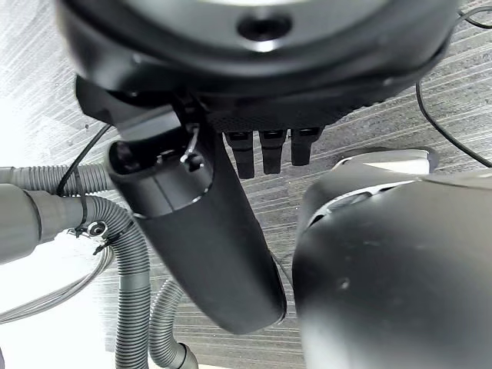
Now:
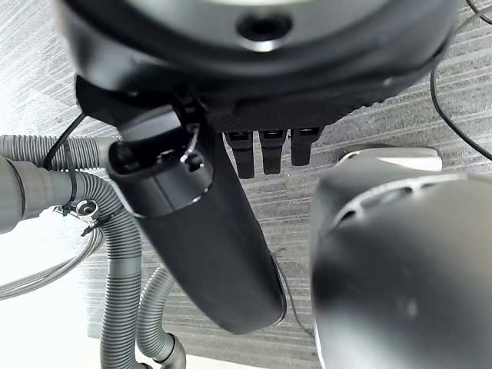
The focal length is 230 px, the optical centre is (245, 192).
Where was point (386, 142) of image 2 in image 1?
[382, 145]
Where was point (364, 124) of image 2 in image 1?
[360, 129]
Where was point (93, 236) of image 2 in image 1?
[104, 254]
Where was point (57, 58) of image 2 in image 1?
[65, 86]
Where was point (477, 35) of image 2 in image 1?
[464, 36]
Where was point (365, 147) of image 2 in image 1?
[362, 151]
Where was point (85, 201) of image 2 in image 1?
[95, 223]
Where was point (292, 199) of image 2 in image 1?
[294, 206]
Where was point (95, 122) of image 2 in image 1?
[104, 143]
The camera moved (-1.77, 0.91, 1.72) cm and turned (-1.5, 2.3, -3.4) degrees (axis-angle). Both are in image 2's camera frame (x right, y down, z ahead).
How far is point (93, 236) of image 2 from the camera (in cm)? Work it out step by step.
Match in image 1: (104, 254)
Lens distortion: small
Corrected for the turn = (104, 254) rotated by (1.5, -2.3, 3.4) degrees = (89, 240)
Disparity in x = 89 - 93 = -4 px, too small to triangulate
Depth by eye ≈ 35.1 cm
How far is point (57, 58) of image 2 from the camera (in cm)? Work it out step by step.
Match in image 1: (65, 86)
Lens distortion: small
Corrected for the turn = (65, 86) rotated by (1.5, -2.3, 3.4) degrees = (54, 64)
Disparity in y = 64 - 58 = 6 px, too small to triangulate
Depth by eye ≈ 81.1 cm
